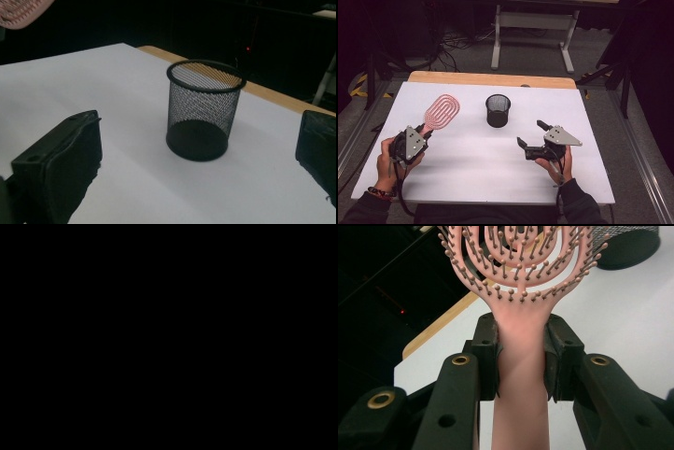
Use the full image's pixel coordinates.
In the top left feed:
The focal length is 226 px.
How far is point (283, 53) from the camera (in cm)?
164.8
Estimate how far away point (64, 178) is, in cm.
6.5
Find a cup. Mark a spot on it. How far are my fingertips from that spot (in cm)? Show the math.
Where the fingertips would meet: at (197, 117), depth ≈ 11.2 cm
Cup: at (204, 115), depth ≈ 24.1 cm
Ahead = object depth − fingertip depth = 24.1 − 11.2 = 12.9 cm
Right of the fingertips ≈ 1.8 cm
Down from the fingertips ≈ 0.5 cm
Distance = √(ahead² + right² + down²) = √(12.9² + 1.8² + 0.5²) = 13.0 cm
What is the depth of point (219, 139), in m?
0.267
